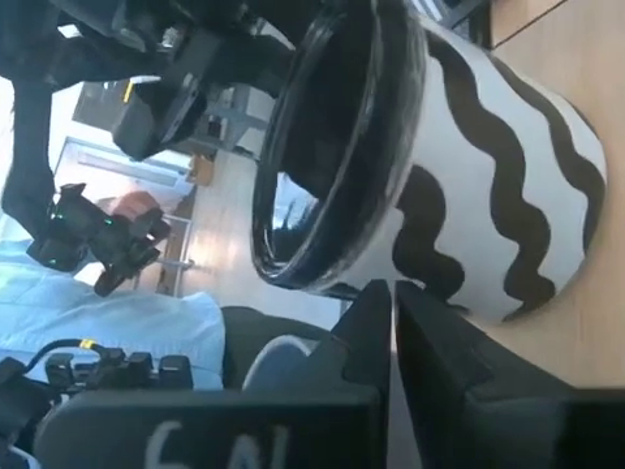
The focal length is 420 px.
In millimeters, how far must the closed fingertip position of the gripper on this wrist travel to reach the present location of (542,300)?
73

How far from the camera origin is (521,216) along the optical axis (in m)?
0.119

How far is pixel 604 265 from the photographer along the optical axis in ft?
0.435

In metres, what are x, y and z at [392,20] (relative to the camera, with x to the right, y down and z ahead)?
(0.020, -0.054, 0.105)

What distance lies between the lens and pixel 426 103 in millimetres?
101

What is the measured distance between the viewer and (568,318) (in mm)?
141

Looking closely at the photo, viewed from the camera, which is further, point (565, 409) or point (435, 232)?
point (435, 232)

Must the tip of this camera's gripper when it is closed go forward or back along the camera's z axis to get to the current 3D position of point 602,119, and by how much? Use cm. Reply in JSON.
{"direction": "forward", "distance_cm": 3.6}

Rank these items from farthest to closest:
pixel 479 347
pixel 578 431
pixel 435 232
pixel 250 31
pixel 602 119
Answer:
pixel 250 31 → pixel 602 119 → pixel 435 232 → pixel 479 347 → pixel 578 431

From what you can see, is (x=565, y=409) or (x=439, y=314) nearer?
(x=565, y=409)

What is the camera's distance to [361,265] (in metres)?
0.113

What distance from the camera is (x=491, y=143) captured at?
11.1cm

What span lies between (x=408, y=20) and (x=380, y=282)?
67mm

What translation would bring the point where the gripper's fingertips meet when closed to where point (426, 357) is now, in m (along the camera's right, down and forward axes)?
(0.000, 0.003, -0.035)

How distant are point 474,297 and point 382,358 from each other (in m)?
0.079

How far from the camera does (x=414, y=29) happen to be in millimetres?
105

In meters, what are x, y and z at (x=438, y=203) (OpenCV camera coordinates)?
(0.033, -0.008, 0.108)

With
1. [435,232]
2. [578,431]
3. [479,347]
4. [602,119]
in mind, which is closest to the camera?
[578,431]

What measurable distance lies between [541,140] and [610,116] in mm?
47

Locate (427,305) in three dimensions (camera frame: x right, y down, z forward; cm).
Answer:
(2.5, 1.5, 8.7)

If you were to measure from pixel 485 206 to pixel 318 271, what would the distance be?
0.050 m

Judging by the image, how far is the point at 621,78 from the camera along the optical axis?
14.0 cm

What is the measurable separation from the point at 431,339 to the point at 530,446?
32mm

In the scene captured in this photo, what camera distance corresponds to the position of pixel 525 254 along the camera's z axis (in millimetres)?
126

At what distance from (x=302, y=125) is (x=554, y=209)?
0.302 ft

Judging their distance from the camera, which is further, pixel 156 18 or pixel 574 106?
pixel 156 18

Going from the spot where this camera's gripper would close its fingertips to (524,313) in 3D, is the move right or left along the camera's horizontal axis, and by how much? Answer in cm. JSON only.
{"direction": "right", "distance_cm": 6.0}
